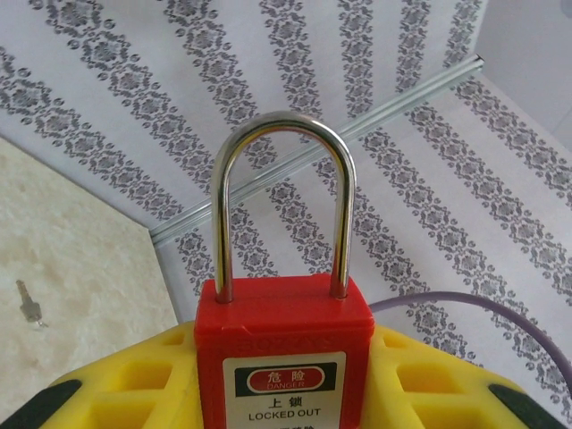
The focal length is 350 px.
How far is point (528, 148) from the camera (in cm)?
78.8
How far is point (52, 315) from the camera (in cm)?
43.4
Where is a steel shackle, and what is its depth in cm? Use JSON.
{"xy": [277, 121], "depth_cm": 8.1}
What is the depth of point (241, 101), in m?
0.686
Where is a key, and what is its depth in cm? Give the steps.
Position in the image: (30, 308)
Endpoints: (16, 282), (40, 326)
Size in pixels = sqrt((40 - 16)^2 + (326 - 282)^2) = 50 px
True size ≈ 5.9 cm
Depth = focal length * true size / size in pixels = 350 * 5.9 / 50 = 41.3 cm
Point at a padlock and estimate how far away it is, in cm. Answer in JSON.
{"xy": [282, 341], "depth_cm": 7.5}
